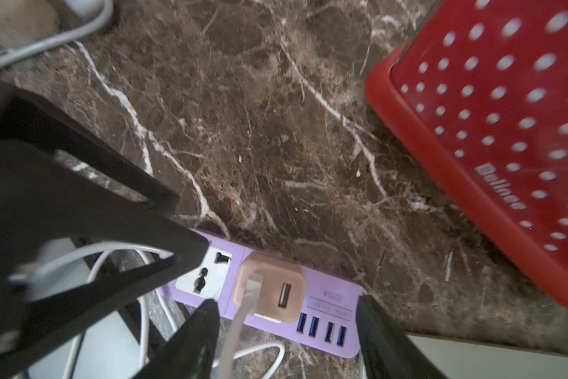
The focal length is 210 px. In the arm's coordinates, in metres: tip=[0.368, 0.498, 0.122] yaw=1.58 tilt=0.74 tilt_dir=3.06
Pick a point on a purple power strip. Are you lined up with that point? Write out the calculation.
Purple power strip: pixel (331, 294)
Where the gripper would land if lowered straight down: (284, 295)
Error right in the image ≈ 0.040 m
Error up in the image ≈ -0.007 m
Image right, in the arm's axes = (cos(yaw), sin(yaw)) = (cos(1.58), sin(1.58)) = (-0.009, 1.000)
Image up, in the arm's axes = (-sin(yaw), cos(yaw)) = (-1.000, -0.009)
Move = error right × image right + error up × image up = 0.040 × (-0.009, 1.000) + (-0.007) × (-1.000, -0.009) = (0.007, 0.040) m
New position = tip + move = (0.368, 0.498) + (0.007, 0.040) = (0.375, 0.538) m
Length of the move = √(0.007² + 0.040²) = 0.041 m
Lined up (within 0.02 m)? 0.041 ≥ 0.02, so no
